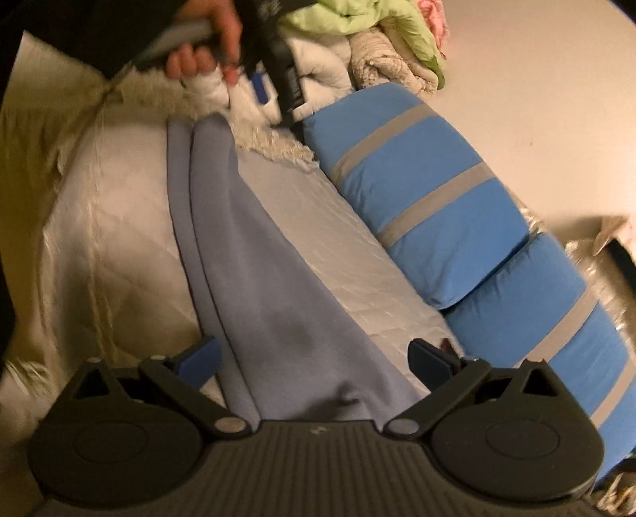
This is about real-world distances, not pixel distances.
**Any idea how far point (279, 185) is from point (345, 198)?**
24.7 cm.

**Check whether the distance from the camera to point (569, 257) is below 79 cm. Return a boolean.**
True

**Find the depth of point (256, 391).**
17.2 cm.

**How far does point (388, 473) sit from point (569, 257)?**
70.8 cm.

